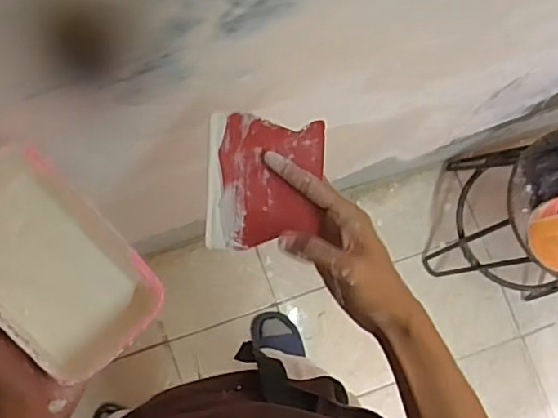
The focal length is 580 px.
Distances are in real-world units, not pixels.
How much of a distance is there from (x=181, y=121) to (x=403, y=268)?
107.2 centimetres

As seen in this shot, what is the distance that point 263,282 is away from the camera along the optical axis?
153.4 cm

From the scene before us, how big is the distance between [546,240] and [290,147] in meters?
0.781

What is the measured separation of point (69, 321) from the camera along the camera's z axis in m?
0.487

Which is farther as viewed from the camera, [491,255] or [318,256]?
[491,255]

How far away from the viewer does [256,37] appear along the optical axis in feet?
1.657

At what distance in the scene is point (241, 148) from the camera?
0.531 meters

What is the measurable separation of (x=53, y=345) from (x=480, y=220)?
54.10 inches

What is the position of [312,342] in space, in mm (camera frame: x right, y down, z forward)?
(86, 358, 1545)

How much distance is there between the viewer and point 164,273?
1.474 metres

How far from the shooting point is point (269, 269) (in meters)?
1.557

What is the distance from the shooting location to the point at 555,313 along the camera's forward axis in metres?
1.589

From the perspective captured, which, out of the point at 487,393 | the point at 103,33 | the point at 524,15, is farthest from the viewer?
the point at 487,393

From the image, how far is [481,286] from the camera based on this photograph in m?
1.584

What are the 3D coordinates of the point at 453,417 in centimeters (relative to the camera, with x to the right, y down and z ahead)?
(13.0, 15.7, 43.9)

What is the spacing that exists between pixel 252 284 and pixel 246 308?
0.069m

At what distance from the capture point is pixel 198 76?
53.7cm

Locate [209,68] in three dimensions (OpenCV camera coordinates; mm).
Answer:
(-64, -126, 528)

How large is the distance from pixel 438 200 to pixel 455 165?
10.6cm

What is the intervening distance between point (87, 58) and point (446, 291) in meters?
1.315

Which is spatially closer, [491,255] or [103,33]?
[103,33]

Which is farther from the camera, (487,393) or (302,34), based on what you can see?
(487,393)

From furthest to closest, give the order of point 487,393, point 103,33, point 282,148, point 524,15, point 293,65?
point 487,393, point 524,15, point 293,65, point 282,148, point 103,33
